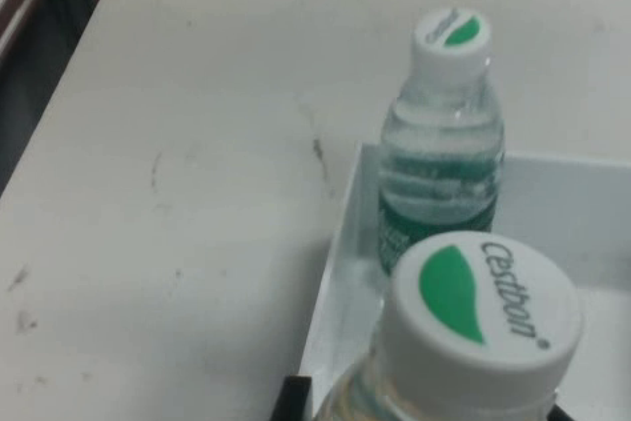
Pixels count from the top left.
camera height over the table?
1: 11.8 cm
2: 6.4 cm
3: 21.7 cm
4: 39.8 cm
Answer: 4
